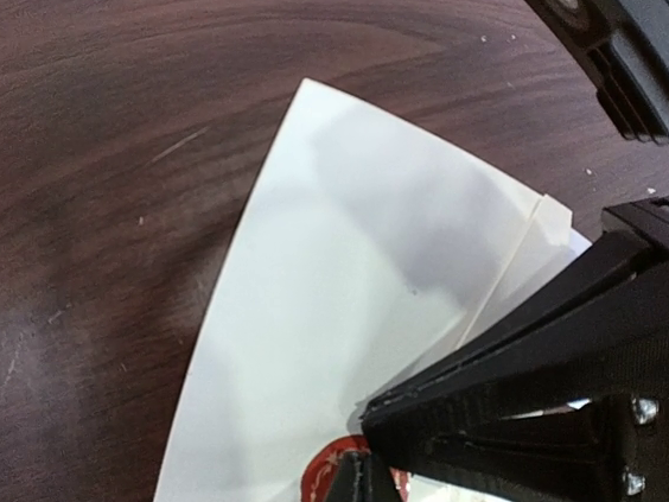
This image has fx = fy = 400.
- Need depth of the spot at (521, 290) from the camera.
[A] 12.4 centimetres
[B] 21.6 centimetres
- [A]
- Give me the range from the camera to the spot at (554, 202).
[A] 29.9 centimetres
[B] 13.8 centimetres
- [B]
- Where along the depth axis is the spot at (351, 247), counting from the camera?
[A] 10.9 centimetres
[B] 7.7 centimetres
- [A]
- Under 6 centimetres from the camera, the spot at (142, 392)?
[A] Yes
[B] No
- [B]
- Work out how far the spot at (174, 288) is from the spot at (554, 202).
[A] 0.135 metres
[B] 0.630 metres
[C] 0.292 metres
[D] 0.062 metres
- [A]
